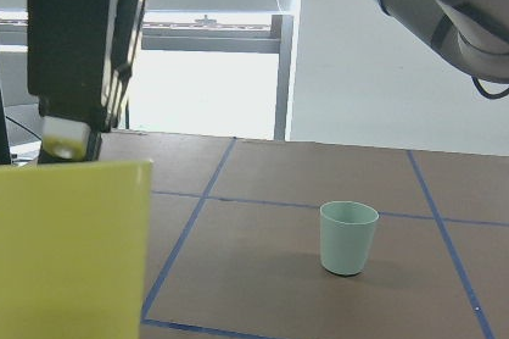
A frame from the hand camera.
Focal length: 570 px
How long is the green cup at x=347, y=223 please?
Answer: 4.1in end to end.
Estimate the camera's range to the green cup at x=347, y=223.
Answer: Roughly 29.2in.
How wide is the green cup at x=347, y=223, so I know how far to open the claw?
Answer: The green cup at x=347, y=223: about 2.6in.
